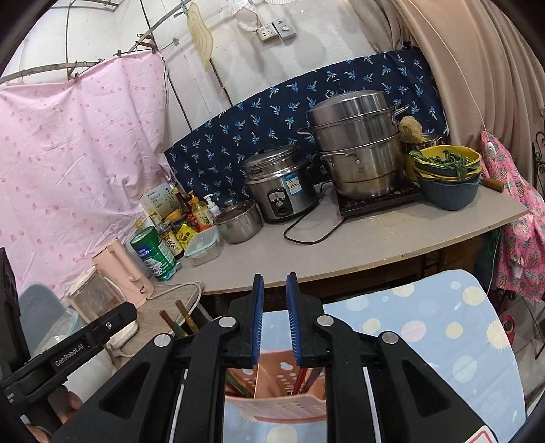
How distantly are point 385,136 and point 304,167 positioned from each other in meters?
0.327

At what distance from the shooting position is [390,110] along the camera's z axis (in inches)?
18.53

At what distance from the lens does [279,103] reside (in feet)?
2.676

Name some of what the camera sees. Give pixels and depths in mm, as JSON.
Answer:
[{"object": "holder", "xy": [273, 406], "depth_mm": 183}]

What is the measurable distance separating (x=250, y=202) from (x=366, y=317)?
0.595m

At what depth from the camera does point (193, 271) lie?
0.747 metres

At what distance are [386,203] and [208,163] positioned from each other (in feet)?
2.877

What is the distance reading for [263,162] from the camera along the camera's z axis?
709 mm

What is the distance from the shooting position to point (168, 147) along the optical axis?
108.2cm

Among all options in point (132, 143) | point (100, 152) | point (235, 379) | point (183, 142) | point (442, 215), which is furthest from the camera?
point (183, 142)

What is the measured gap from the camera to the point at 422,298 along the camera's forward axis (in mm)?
325

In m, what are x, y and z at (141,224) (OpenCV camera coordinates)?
(-0.621, -0.023, 0.854)

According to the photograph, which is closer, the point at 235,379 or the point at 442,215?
the point at 235,379

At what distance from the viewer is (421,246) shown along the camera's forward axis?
40.6cm

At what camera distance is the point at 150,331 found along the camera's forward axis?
461mm

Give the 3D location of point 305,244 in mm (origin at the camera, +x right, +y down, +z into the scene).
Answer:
(92, 46, 619)

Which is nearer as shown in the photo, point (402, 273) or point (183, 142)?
point (402, 273)

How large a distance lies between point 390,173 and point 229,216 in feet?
1.898
